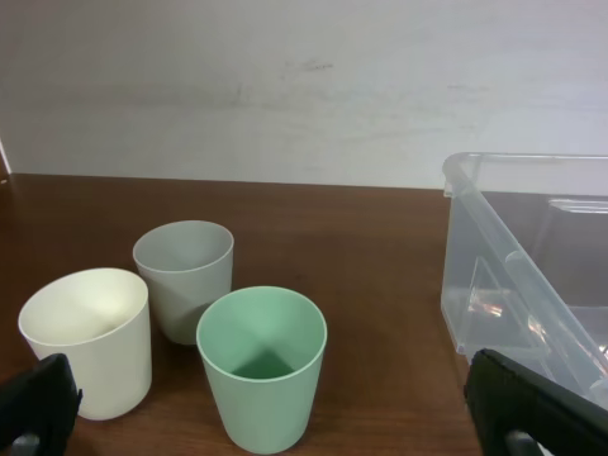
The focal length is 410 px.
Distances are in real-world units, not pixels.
The distance from the spot at pixel 329,177 to the spot at pixel 172,44 is 29.4 cm.
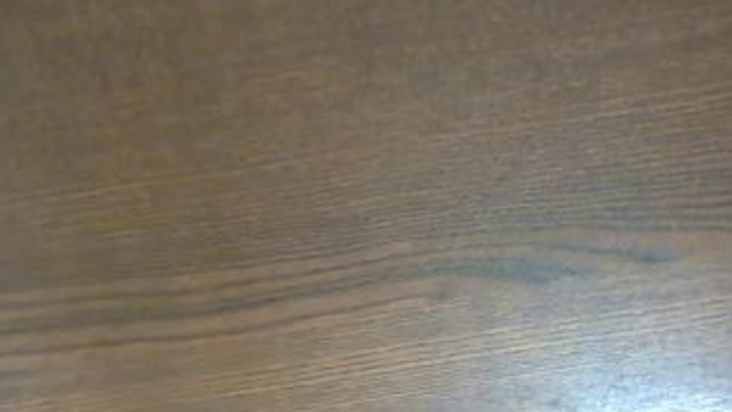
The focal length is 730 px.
The distance from the spot at pixel 25,12 to the spot at pixel 482,146 is 19.8 cm.
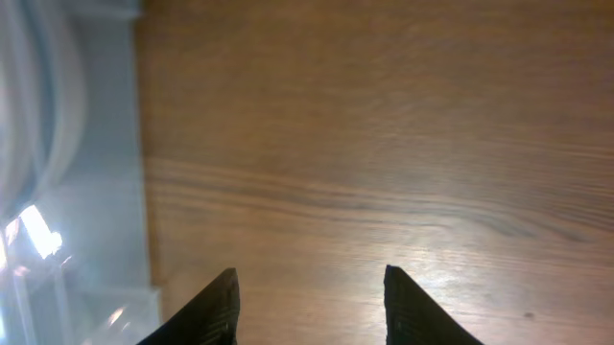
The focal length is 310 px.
The distance from the spot at pixel 210,209 to the spot at pixel 460,185 is 18.5 cm.
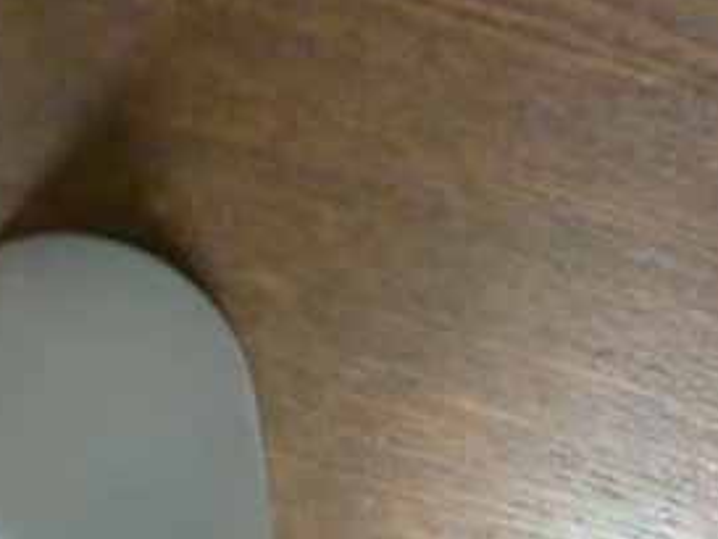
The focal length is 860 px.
The distance from the spot at pixel 403,122 to the spot at pixel 327,185 is 1.5 cm.
